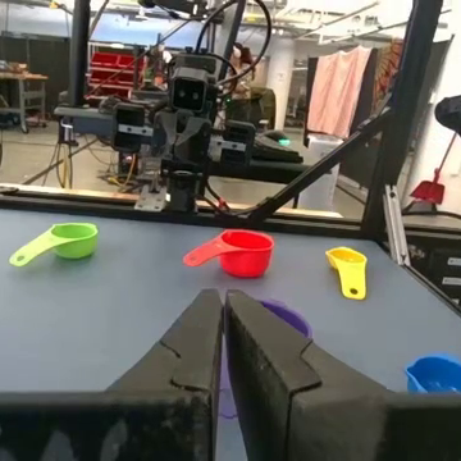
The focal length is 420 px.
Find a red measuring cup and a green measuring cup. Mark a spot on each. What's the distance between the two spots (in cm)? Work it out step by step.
Red measuring cup: at (242, 247), depth ≈ 59.5 cm
Green measuring cup: at (69, 237), depth ≈ 58.6 cm
Difference across the image ≈ 24.5 cm
Depth difference = 59.5 − 58.6 = 0.9 cm
Total distance = √(difference across the image² + depth difference²) = √(24.5² + 0.9²) = 24.5 cm
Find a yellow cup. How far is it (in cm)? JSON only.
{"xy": [348, 261], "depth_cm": 59.5}
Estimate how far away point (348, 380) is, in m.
0.061
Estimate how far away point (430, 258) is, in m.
0.769
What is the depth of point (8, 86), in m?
4.932
